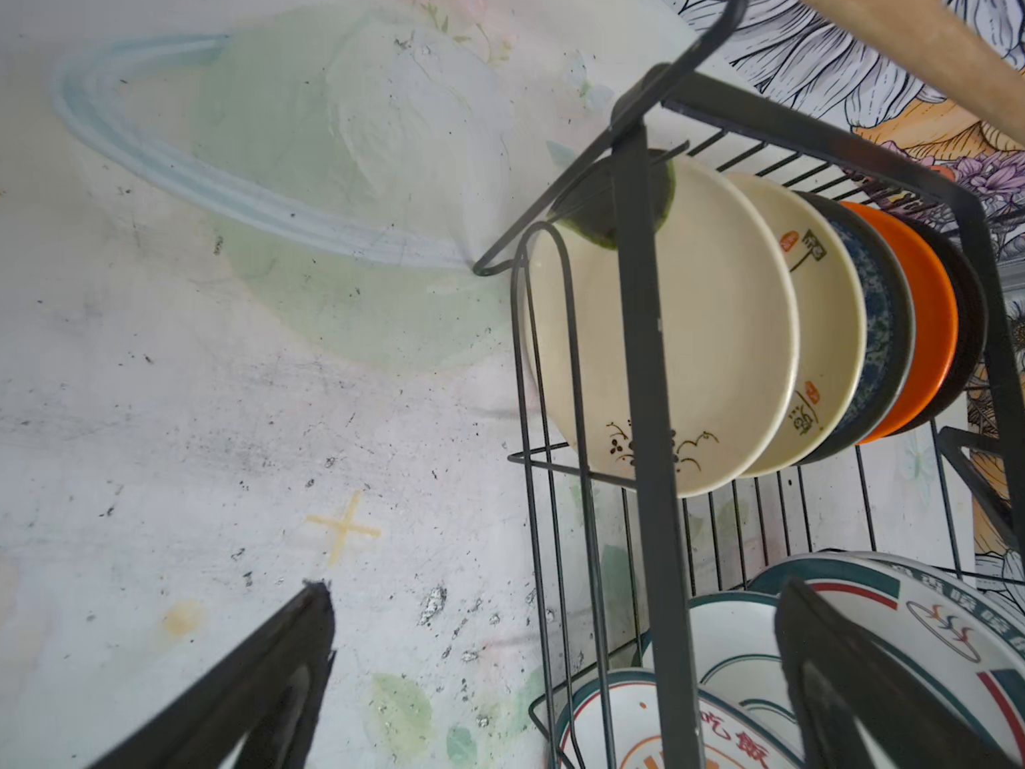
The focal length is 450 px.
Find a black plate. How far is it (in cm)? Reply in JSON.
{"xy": [887, 295], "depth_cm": 19.9}
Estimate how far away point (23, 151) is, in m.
0.172
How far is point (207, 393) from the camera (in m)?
0.193
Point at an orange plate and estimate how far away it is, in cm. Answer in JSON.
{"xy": [927, 275], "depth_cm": 21.2}
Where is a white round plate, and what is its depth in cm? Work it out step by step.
Pixel: (802, 253)
Edges: (792, 192), (808, 454)
Span in pixels = √((808 − 792)² + (454 − 192)²) = 262 px
Physical span ≈ 10.2 cm
Distance from the camera = focal length × physical span ÷ span in pixels = 450 × 10.2 ÷ 262 = 17.5 cm
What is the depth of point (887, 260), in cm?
20.0
